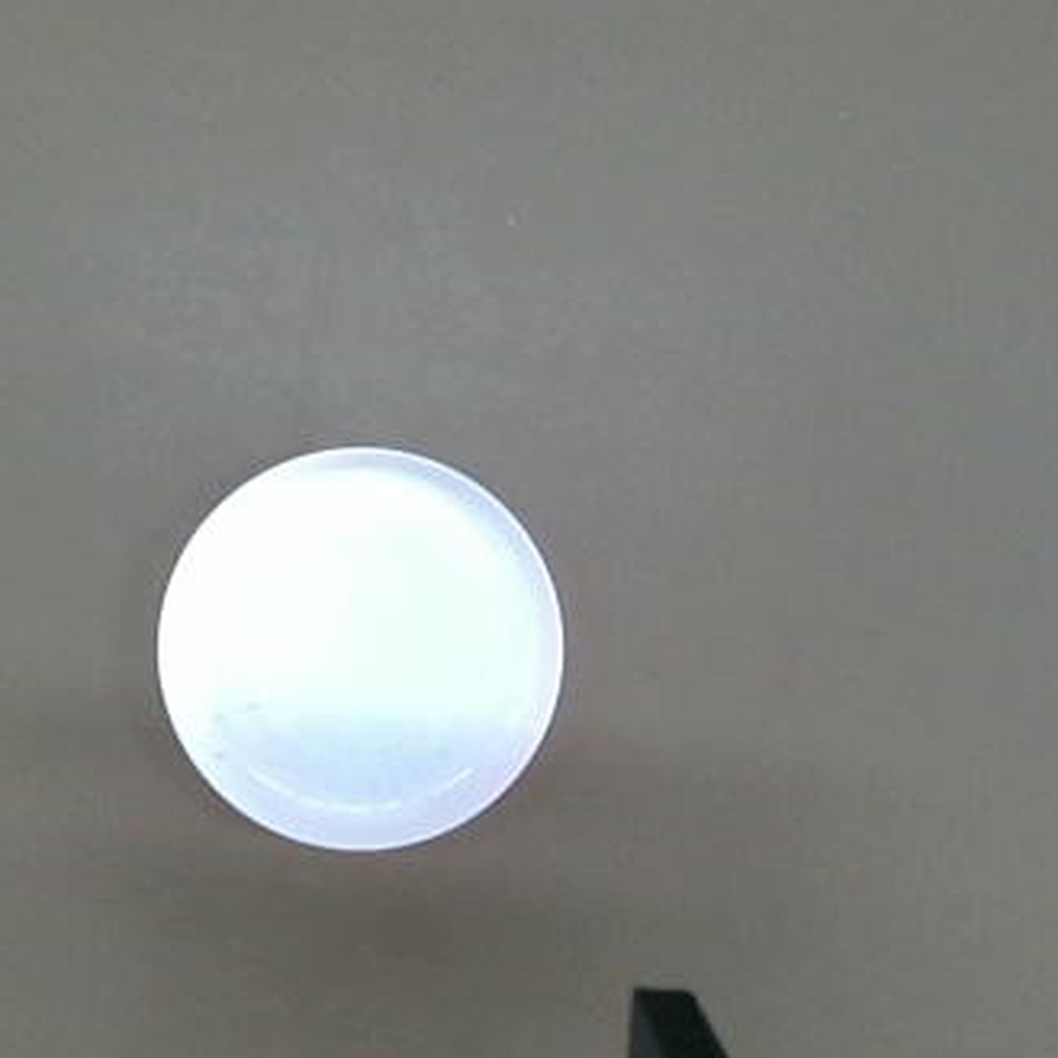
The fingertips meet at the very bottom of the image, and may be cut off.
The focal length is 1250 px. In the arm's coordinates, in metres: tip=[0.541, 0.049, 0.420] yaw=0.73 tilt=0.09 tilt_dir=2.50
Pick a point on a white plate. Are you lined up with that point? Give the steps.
White plate: pixel (361, 638)
Where the gripper would land: (343, 665)
Offset right in the image: about 0.009 m
Offset up in the image: about 0.012 m
Image right, in the arm's axes = (cos(yaw), sin(yaw)) = (cos(0.73), sin(0.73)) = (0.745, 0.667)
Image up, in the arm's axes = (-sin(yaw), cos(yaw)) = (-0.667, 0.745)
Move = offset right * image right + offset up * image up = 0.009 * (0.745, 0.667) + 0.012 * (-0.667, 0.745) = (-0.001, 0.015) m
New position = tip + move = (0.541, 0.049) + (-0.001, 0.015) = (0.540, 0.064) m
Distance to move = sqrt((-0.001)^2 + 0.015^2) = 0.015 m
Lined up (within 0.02 m)? 0.015 < 0.02, so yes
